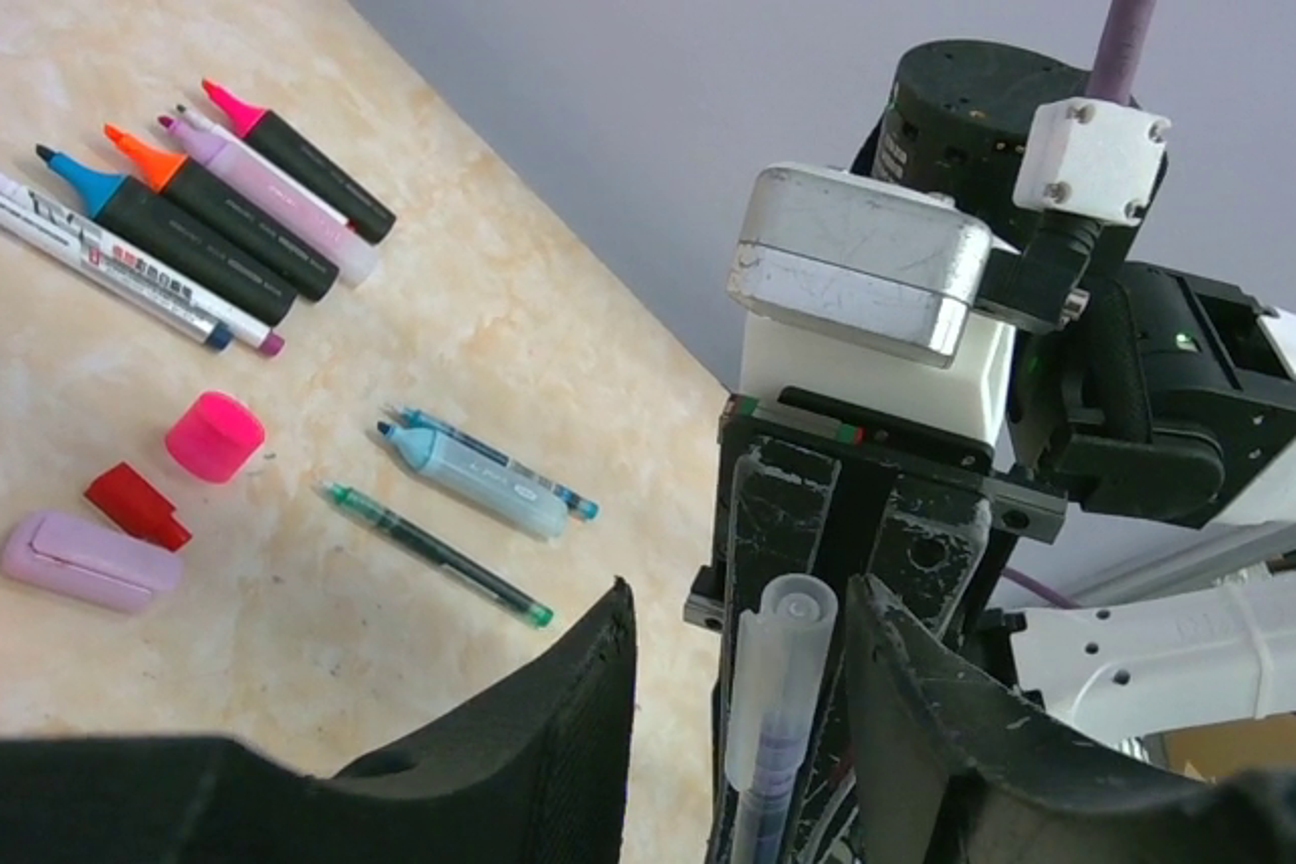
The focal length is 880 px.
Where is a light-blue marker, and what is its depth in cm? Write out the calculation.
Position in the image: (457, 465)
Endpoints: (378, 423), (563, 525)
Apparent span = √((563 - 378)² + (525 - 423)²) = 211 px
Actual span ≈ 10.2 cm
Distance = focal length × actual span / apparent span = 880 × 10.2 / 211 = 42.5 cm
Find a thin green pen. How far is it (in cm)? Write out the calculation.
Position in the image: (408, 535)
Endpoints: (324, 485), (548, 621)
Apparent span = √((548 - 324)² + (621 - 485)²) = 262 px
Actual span ≈ 11.7 cm
Distance = focal length × actual span / apparent span = 880 × 11.7 / 262 = 39.3 cm
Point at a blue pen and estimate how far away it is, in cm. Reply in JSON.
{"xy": [414, 418], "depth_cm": 40.8}
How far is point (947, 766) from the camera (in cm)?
7.3
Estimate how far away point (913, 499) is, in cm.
18.3
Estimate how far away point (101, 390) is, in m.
0.314
